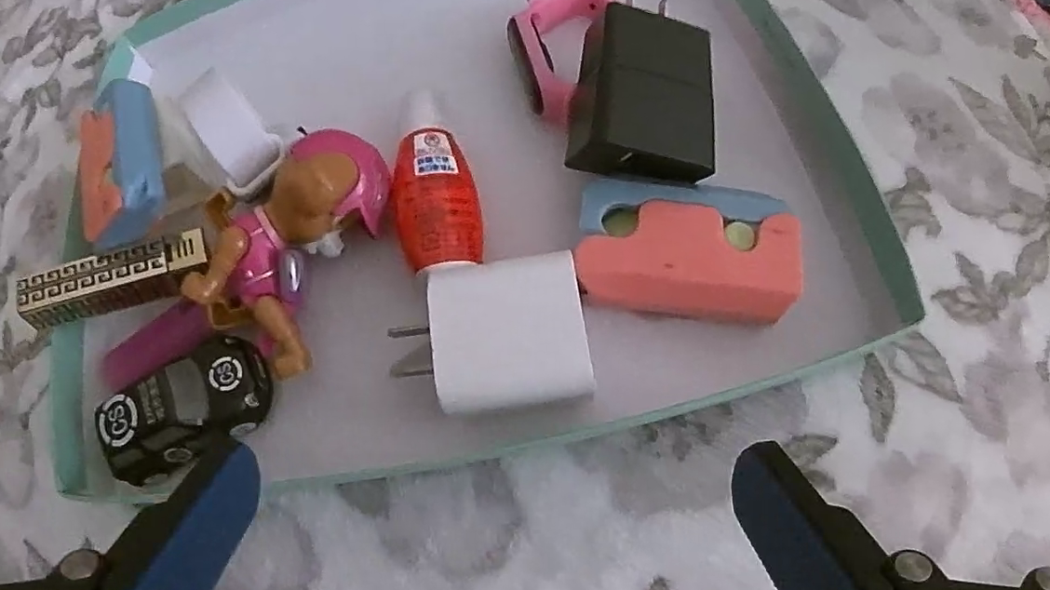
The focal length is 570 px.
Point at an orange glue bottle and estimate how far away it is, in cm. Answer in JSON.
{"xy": [436, 201], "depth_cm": 17.6}
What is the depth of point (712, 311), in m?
0.159
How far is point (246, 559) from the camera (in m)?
0.163
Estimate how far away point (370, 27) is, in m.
0.237
